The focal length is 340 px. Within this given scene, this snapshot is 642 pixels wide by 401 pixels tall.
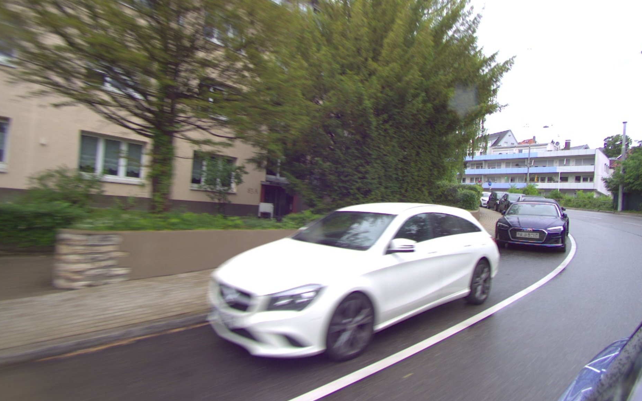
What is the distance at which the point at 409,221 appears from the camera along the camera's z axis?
4.16 m

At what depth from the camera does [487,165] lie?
69863mm

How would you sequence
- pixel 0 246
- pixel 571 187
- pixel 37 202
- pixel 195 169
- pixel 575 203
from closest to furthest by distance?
1. pixel 0 246
2. pixel 37 202
3. pixel 195 169
4. pixel 575 203
5. pixel 571 187

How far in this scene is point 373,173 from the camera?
898cm

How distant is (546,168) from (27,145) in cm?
7082

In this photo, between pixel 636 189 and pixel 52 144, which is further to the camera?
pixel 636 189

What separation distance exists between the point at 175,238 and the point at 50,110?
24.3 feet

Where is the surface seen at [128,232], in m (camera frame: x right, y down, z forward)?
(-2.90, 0.46, 5.18)

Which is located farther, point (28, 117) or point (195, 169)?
point (195, 169)

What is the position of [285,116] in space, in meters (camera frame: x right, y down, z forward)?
(-0.67, -1.53, 6.48)

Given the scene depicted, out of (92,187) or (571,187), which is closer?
(92,187)

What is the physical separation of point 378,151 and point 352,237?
3932 mm

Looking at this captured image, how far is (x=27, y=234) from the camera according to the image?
740 centimetres

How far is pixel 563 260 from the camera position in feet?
27.4

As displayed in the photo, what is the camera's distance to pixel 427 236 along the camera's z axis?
14.6 ft

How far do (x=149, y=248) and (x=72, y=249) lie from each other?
0.98 meters

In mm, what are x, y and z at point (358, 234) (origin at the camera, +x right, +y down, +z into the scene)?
(613, 532, 5529)

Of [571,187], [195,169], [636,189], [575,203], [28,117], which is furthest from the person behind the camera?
[571,187]

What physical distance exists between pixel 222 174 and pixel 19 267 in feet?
21.3

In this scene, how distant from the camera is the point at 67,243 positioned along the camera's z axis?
15.8 ft

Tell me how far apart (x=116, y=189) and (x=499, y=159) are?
235 feet

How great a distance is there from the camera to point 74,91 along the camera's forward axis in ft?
15.5

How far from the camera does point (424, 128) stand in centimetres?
977
